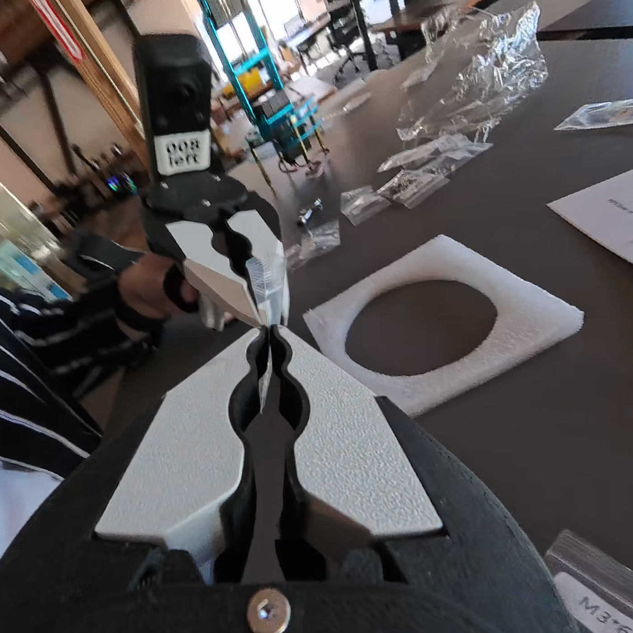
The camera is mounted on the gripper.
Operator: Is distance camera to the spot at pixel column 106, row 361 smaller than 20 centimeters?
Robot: no
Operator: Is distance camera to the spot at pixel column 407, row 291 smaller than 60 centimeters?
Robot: yes
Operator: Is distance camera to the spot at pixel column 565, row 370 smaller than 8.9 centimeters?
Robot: no
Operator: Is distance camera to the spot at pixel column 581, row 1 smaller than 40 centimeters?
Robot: no
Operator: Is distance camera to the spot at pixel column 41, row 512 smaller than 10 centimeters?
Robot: yes
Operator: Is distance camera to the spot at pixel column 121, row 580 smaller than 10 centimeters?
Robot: yes
